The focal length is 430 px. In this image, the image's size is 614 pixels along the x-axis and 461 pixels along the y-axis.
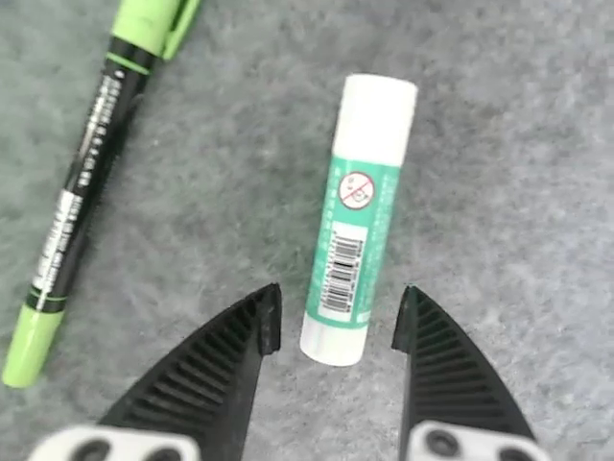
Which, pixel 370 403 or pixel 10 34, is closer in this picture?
pixel 10 34

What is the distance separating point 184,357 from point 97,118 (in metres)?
0.067

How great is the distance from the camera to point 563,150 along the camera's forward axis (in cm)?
15.0

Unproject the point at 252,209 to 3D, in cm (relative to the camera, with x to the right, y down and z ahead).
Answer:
(-2.0, -0.7, 13.7)

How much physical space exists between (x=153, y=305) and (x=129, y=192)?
0.119ft

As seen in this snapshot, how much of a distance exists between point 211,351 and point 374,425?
85mm

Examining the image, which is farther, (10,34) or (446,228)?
(446,228)

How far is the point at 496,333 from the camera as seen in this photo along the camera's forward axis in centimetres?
16.0

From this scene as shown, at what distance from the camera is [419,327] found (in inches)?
4.36

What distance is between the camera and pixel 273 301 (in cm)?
12.2

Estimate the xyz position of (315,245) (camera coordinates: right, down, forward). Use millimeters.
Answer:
(0, 5, 143)

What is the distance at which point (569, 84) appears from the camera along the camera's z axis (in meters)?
0.147

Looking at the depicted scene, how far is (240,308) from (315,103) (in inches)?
2.61

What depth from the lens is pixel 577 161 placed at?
0.151 meters

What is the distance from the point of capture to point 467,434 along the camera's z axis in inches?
2.91

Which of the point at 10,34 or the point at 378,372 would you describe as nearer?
the point at 10,34

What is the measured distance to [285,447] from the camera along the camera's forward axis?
155 mm

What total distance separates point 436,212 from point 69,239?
4.45 inches

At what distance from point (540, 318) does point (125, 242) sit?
0.483ft

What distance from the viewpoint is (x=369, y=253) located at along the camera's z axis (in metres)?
0.132

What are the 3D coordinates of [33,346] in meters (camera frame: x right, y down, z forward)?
(-0.082, 0.033, 0.125)
